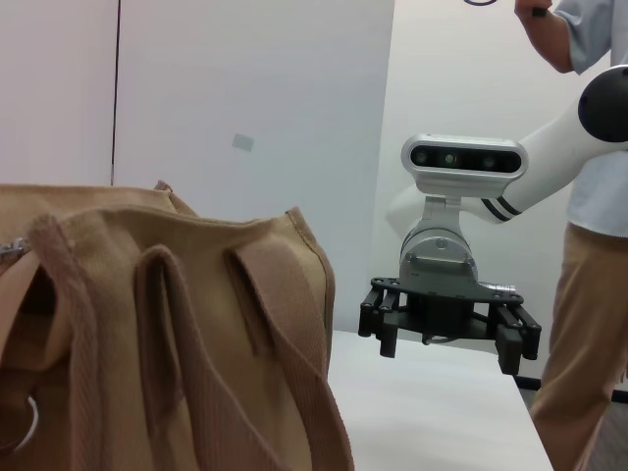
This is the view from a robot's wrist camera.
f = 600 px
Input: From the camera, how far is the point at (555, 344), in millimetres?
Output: approximately 1062 mm
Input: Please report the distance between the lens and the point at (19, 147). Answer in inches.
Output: approximately 26.6 in
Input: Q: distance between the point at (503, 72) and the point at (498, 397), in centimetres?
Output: approximately 157.6 cm
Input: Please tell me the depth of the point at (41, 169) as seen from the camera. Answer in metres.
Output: approximately 0.722 m
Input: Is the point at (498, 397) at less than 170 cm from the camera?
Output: yes
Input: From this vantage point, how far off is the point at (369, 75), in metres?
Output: approximately 0.843 m
